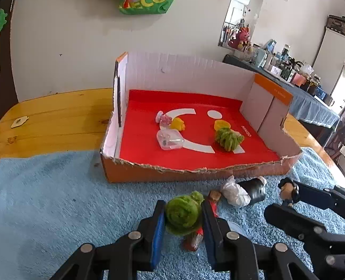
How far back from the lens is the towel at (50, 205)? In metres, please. That's 0.137 m.
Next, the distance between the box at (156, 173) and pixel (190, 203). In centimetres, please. It comes to 6.5 cm.
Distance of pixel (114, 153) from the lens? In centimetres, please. About 20.3 cm from the camera.
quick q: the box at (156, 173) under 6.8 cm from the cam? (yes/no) No.
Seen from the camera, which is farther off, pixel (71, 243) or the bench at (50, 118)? The bench at (50, 118) is deeper.
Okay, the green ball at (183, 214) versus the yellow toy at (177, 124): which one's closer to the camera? Should be the green ball.
